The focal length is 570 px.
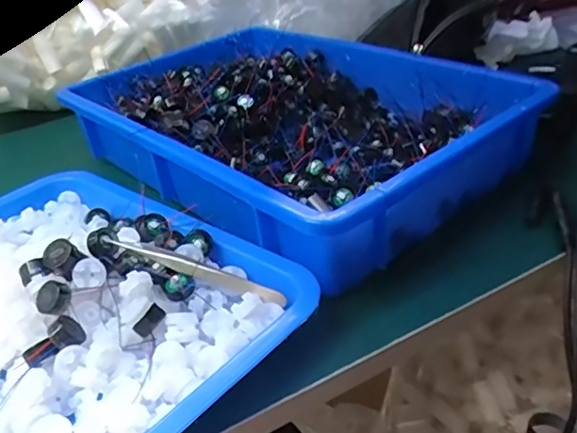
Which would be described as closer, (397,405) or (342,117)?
(342,117)

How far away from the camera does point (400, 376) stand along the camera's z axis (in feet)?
2.21

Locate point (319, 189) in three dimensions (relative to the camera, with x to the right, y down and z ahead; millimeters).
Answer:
(24, -21, 439)

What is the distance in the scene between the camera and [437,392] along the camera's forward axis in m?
0.63

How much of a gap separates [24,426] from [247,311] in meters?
0.14

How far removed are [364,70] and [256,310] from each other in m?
0.35

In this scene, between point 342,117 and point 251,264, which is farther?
point 342,117

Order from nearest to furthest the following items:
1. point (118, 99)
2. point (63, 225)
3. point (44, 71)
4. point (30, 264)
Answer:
point (30, 264) < point (63, 225) < point (118, 99) < point (44, 71)

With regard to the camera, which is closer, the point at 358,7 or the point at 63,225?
the point at 63,225

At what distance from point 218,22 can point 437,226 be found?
17.83 inches

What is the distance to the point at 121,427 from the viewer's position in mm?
296

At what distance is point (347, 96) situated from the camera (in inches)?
23.23

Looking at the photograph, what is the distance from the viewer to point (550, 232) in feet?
1.35

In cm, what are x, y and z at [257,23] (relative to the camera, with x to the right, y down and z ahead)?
(-3.9, -24.6, 71.8)

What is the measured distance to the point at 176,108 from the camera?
1.807 ft

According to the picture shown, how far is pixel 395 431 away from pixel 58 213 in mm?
455

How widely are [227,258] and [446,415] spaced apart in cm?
35.3

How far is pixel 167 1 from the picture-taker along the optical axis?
703 mm

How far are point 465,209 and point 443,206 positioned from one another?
0.065 ft

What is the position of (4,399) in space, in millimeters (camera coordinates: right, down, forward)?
(-162, 104, 321)

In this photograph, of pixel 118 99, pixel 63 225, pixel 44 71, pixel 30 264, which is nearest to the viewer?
pixel 30 264

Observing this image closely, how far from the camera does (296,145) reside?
1.790 ft

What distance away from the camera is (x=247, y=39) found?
2.303 feet
